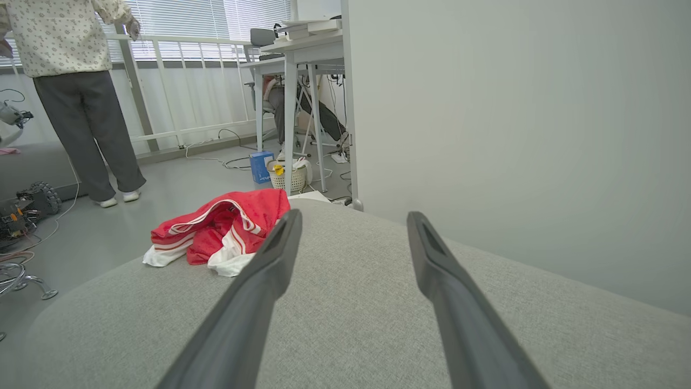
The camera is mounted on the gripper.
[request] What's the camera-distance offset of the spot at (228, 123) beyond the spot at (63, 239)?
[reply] Approximately 1437 mm
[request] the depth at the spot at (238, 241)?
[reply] Approximately 358 mm
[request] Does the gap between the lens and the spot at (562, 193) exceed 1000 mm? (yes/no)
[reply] No
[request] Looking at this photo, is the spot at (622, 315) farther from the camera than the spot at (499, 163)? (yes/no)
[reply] No
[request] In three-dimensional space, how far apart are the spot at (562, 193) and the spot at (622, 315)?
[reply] Approximately 239 mm
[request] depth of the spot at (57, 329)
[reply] Approximately 268 mm
